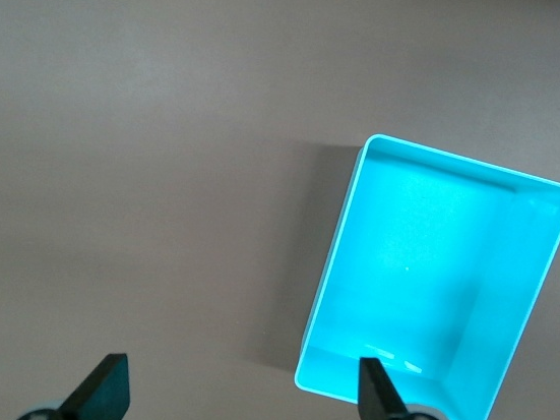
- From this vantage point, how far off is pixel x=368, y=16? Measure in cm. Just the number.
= 51.5
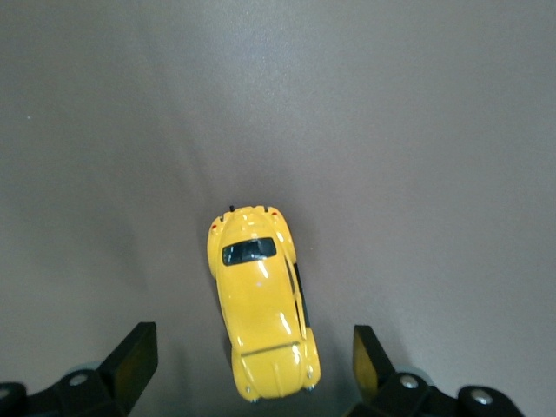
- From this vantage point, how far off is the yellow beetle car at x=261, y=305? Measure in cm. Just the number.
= 16.4
